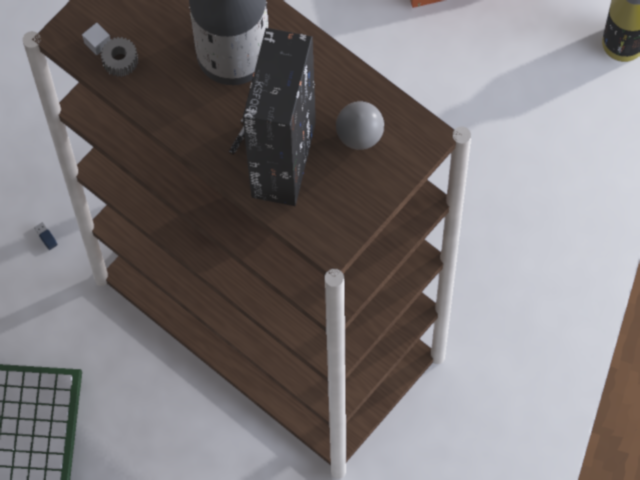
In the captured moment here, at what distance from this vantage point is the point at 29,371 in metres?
2.677

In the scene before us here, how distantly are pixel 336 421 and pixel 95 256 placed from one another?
0.383 meters

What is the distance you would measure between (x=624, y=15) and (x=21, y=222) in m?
0.751

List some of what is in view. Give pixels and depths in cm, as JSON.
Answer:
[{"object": "USB stick", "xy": [46, 236], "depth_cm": 274.1}, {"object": "box", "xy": [280, 116], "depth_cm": 190.6}]

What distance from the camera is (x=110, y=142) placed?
2265 millimetres

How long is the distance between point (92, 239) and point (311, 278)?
452mm

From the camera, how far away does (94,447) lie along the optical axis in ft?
8.720

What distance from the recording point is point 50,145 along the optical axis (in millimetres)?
2793

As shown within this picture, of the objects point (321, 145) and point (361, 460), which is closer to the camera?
point (321, 145)

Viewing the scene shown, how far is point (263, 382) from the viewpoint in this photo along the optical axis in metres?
2.667

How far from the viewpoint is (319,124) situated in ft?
6.882

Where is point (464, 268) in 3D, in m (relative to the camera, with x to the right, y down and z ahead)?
(0.169, 0.033, 2.730)

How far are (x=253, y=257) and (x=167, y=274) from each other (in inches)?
13.60

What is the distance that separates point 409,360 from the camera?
8.774 ft

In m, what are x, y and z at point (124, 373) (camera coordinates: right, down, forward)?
(-0.226, 0.154, 2.689)

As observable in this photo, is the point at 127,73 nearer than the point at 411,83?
Yes

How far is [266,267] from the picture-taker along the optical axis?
2.216 meters
